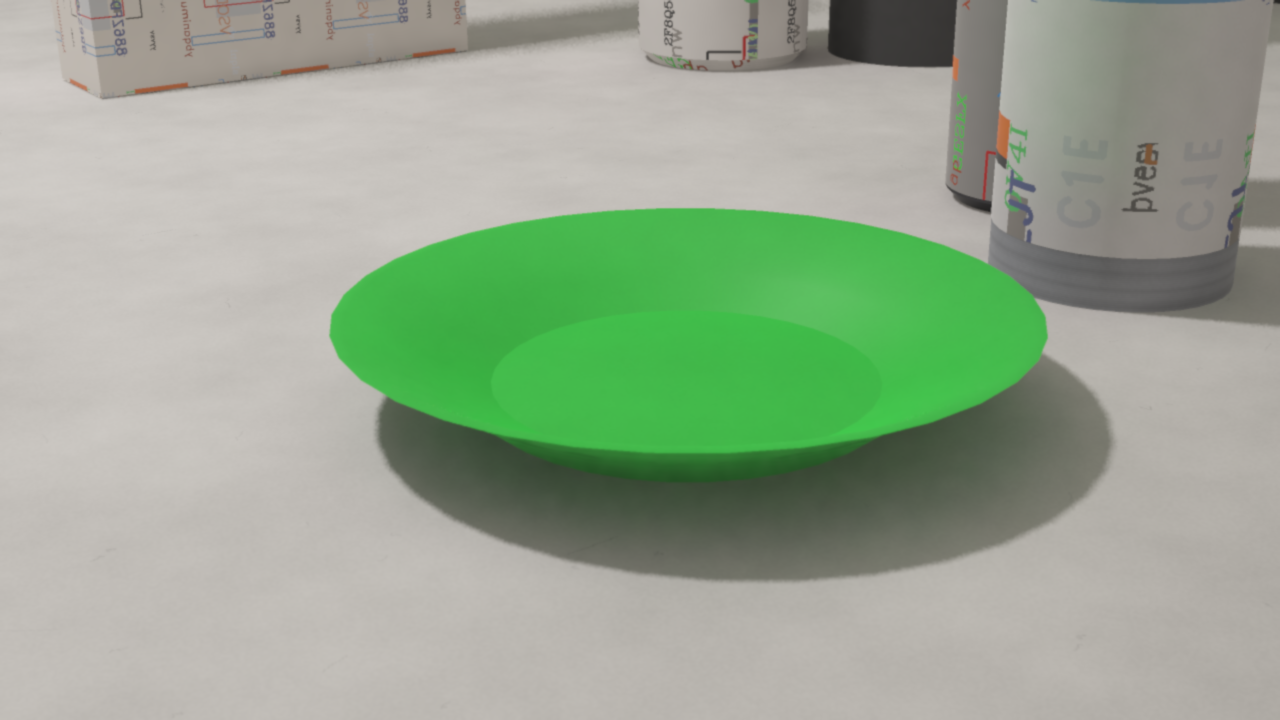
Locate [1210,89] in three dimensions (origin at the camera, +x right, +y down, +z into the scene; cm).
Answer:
(14.4, -6.8, 39.2)

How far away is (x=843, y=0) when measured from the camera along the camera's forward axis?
74.3cm

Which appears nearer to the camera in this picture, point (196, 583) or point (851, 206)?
point (196, 583)

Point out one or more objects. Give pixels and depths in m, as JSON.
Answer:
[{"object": "plate", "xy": [688, 337], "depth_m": 0.386}]

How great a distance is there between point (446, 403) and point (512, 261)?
9.0cm

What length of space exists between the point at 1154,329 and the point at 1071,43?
77 mm

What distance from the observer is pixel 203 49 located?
695 mm

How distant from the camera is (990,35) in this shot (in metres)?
0.480

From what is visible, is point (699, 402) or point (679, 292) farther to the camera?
point (679, 292)

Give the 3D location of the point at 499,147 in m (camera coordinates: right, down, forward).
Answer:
(-0.053, -0.081, 0.589)

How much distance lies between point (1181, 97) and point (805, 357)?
0.389 feet

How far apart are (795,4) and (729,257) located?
0.341m

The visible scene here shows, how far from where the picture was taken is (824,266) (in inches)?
16.03

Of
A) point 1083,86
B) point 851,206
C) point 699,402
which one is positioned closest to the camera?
point 699,402

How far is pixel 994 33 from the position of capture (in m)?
0.479

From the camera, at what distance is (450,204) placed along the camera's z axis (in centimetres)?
51.6

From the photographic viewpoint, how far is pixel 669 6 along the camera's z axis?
2.357ft

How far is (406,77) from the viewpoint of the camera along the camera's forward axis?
0.716 m
